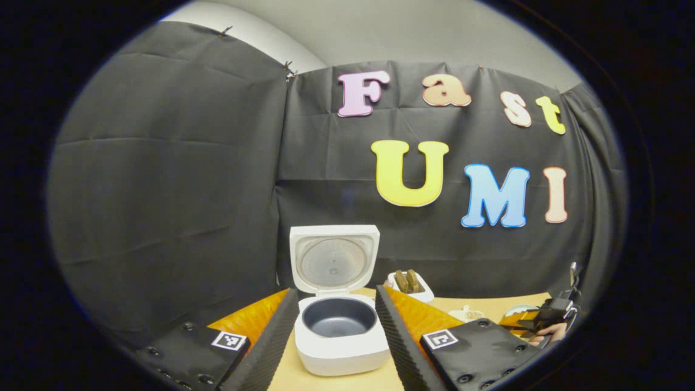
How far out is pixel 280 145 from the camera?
1.10 metres

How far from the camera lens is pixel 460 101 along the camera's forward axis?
76.2 centimetres

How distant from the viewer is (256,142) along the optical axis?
36.30 inches

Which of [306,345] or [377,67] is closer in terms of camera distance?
[306,345]

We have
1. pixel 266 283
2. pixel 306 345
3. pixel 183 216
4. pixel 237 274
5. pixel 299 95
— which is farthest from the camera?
pixel 299 95

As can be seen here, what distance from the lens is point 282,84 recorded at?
1.10 metres

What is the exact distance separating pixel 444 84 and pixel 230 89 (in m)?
1.11

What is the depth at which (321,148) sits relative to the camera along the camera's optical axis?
1.02 meters

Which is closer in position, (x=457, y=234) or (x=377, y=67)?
(x=457, y=234)

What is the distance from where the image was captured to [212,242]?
65.9cm

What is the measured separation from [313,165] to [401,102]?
2.034 feet

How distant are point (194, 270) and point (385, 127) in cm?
114.8

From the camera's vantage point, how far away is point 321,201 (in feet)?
3.27

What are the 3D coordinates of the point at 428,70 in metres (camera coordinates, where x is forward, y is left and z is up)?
(0.830, -0.479, 0.819)

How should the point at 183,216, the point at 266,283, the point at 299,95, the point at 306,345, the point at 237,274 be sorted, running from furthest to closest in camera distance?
the point at 299,95
the point at 266,283
the point at 237,274
the point at 183,216
the point at 306,345

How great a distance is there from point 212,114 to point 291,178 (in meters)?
0.58

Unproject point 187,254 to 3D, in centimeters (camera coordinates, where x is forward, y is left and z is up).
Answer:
(53.6, 61.8, -25.8)

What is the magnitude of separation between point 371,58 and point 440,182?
113.94 inches

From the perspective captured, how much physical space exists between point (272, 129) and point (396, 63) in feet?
2.93

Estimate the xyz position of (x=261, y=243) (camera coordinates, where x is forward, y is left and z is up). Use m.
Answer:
(0.927, 0.451, -0.289)

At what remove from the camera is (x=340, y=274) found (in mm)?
570

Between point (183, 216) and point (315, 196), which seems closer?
point (183, 216)

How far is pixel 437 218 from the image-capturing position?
834 mm
